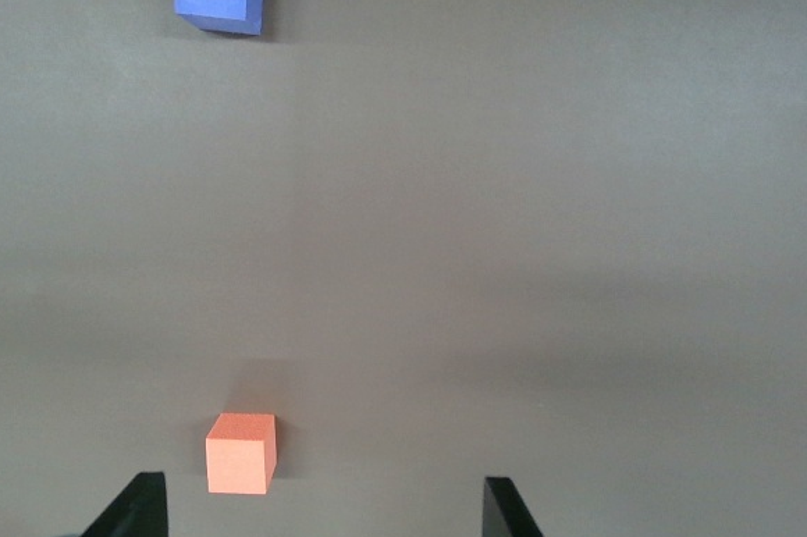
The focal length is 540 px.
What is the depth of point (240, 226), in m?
0.548
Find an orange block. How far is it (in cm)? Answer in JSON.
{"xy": [242, 455], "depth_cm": 55.5}
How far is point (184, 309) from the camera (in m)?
0.572
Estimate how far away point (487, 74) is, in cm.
50.6
